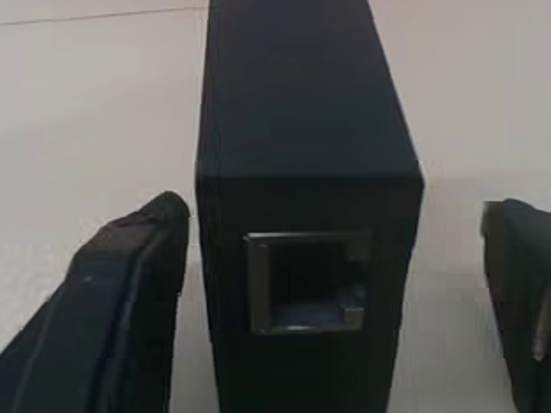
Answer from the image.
Question: what is distance of pixel (475, 396) to the camera
I need it in centimeters. No need to be exact. Write numbers in words.
Answer: Ten centimetres

Question: How far from the camera would you say pixel (493, 330) is in centimeters? No need to be exact. Write numbers in words.
Answer: Eleven centimetres

Question: Give an estimate of the distance between pixel (304, 2) and pixel (475, 396). I need it in centimeters. No need to be exact. Write numbers in words.
Answer: Six centimetres

